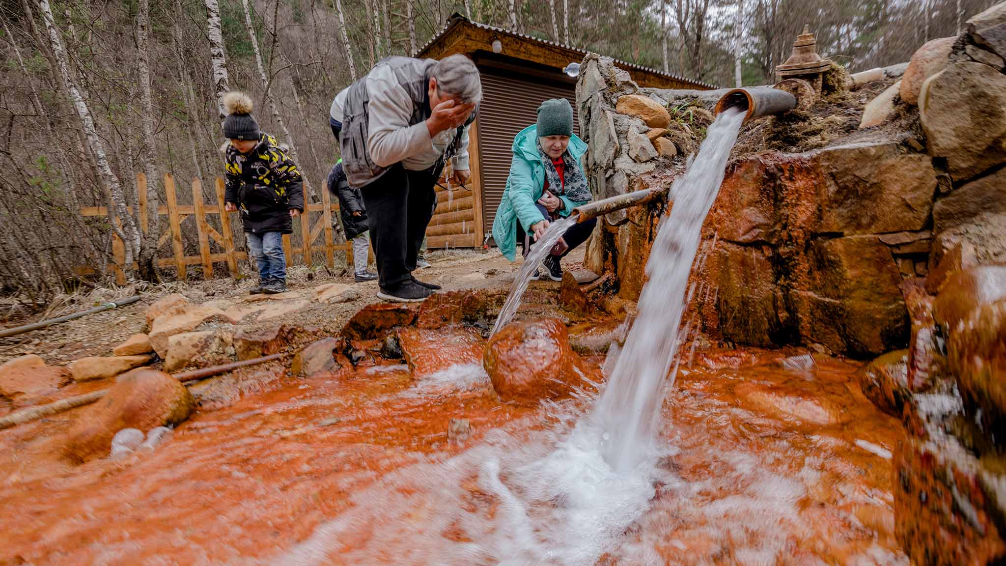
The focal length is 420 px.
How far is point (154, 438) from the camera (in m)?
1.872
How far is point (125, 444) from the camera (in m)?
1.812
